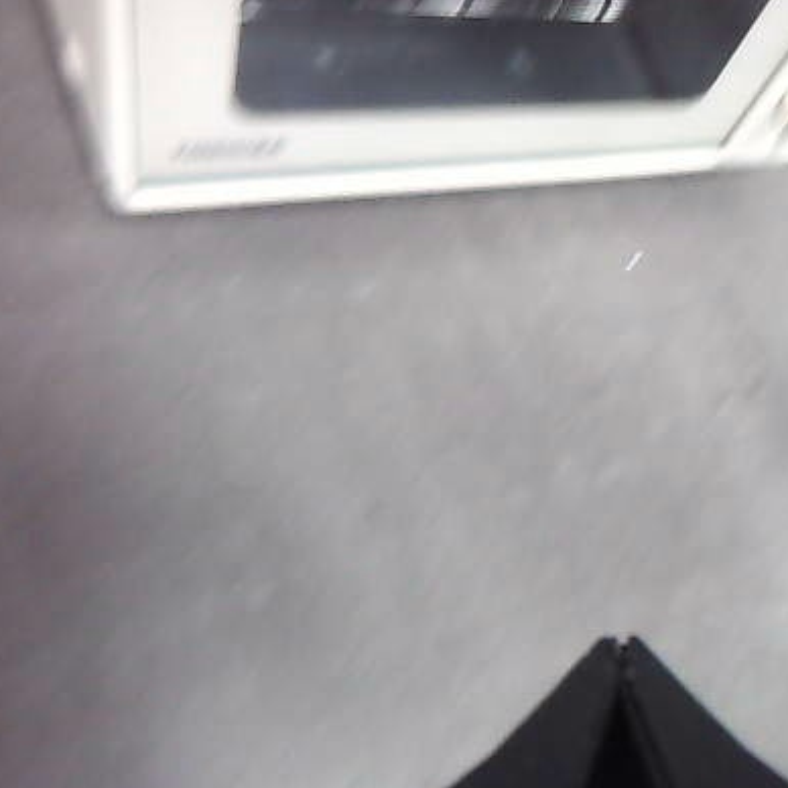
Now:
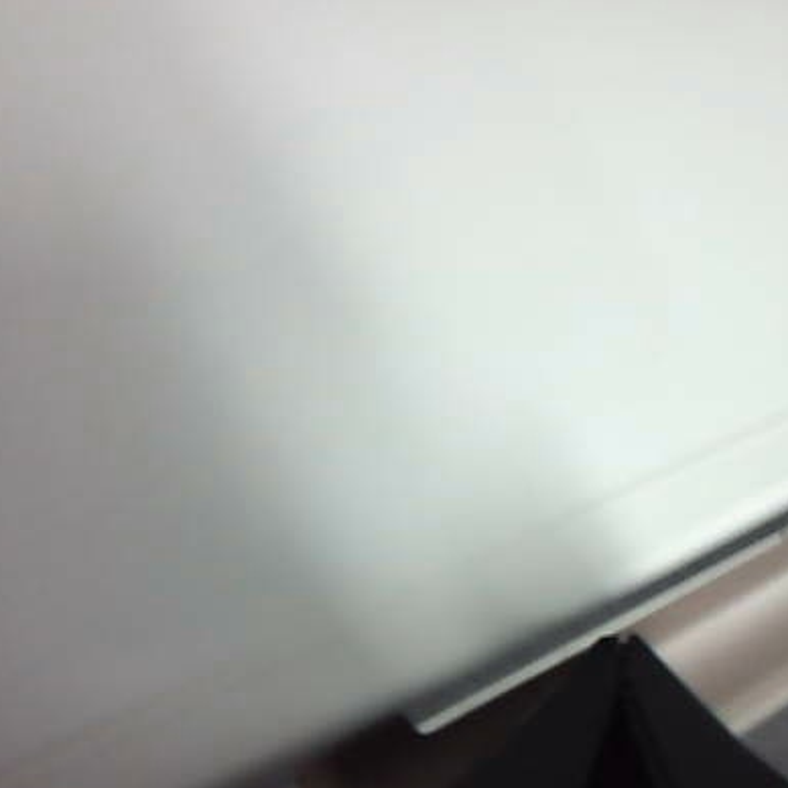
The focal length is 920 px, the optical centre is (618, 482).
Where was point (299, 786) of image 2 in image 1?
out of view
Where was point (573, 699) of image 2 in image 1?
on the gripper
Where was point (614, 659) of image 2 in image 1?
on the gripper
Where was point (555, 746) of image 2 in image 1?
on the gripper
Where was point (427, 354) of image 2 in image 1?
out of view
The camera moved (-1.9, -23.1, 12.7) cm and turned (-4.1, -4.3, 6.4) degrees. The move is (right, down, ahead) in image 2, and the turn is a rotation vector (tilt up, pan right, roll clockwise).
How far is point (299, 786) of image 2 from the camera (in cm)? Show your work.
Match in image 1: out of view, so can't triangulate
Depth ≈ 13.7 cm
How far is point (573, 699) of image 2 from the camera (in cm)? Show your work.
Match in image 1: it moves with the camera, so can't triangulate
Depth ≈ 10.9 cm
